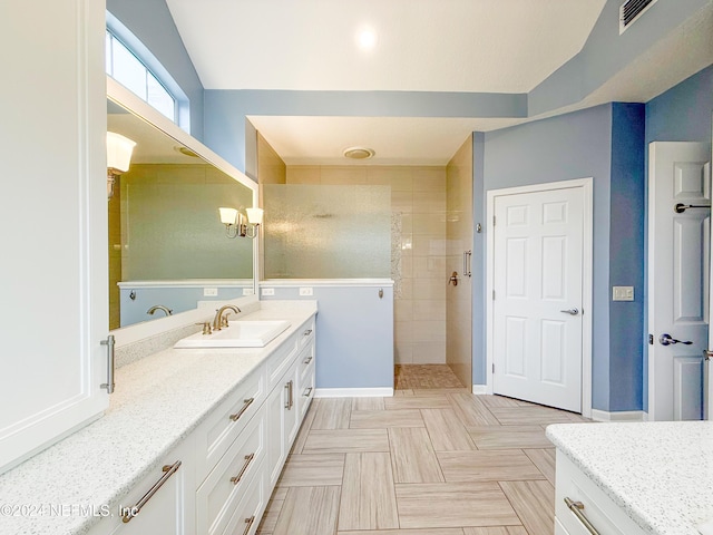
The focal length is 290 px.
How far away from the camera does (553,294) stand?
2.60 meters

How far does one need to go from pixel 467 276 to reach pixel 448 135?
1452 mm

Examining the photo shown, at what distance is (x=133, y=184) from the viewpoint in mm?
1361

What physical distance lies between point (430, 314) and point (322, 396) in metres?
1.81

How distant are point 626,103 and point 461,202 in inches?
57.4

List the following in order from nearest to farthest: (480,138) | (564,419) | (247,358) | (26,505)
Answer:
1. (26,505)
2. (247,358)
3. (564,419)
4. (480,138)

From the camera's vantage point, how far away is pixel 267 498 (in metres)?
1.50

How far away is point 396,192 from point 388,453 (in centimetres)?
297

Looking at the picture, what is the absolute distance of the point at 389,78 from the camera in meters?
2.48

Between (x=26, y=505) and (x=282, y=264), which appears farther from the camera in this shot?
(x=282, y=264)

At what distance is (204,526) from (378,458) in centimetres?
130

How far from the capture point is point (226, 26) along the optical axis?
84.2 inches

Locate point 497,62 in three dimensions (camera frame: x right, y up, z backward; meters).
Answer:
(1.13, 1.64, -2.35)

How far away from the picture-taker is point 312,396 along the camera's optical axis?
109 inches

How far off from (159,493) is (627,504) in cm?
104

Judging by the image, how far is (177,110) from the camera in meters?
2.38

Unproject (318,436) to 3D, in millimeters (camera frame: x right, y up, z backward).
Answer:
(-290, -1274, -2219)

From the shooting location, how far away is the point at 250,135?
8.81ft

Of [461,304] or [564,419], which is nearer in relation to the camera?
[564,419]

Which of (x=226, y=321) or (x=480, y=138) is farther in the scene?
(x=480, y=138)

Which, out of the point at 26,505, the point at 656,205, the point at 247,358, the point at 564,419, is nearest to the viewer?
the point at 26,505

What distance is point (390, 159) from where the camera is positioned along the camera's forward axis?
3.68 meters

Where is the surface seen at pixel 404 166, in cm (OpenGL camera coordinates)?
(64, 133, -389)
